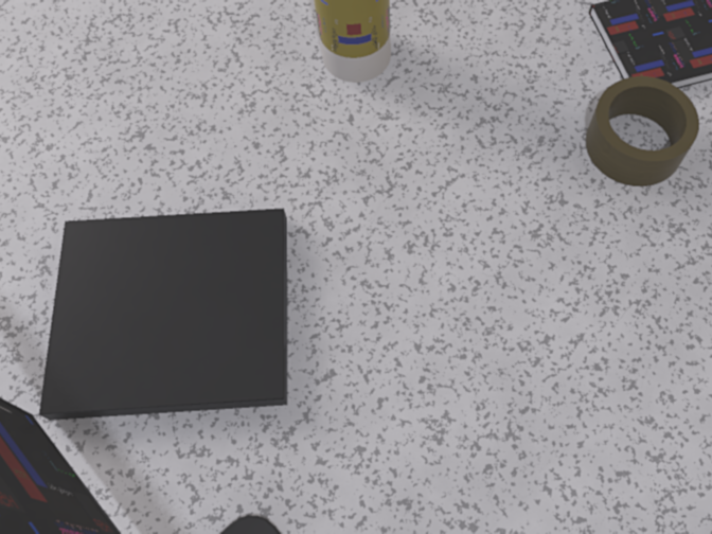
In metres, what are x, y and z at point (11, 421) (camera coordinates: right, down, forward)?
(-0.237, 0.106, 0.533)

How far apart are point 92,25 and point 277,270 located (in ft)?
1.29

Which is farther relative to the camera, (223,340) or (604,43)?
(604,43)

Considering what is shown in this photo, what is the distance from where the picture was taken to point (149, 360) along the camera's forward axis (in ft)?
2.23

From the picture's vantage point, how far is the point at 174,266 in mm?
716

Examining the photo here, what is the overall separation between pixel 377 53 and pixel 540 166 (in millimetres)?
208

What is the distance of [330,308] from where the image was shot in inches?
28.12

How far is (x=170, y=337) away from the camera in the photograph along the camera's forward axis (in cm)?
68.7

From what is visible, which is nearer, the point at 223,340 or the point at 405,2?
the point at 223,340

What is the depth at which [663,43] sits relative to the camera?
0.80 meters

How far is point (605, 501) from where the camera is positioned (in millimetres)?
627

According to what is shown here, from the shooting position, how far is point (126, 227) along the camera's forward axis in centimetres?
73.6

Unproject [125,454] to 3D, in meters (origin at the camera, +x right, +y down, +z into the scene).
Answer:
(-0.201, 0.163, 0.670)

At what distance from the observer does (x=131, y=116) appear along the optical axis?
81.9cm

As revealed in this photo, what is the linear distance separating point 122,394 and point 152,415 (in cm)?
3.4

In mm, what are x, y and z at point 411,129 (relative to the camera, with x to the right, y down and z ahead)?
(59, -145, 792)

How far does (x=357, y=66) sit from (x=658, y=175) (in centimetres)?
32.8

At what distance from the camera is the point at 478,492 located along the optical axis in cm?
63.7

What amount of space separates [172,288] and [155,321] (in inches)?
1.35

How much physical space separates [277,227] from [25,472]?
1.074ft
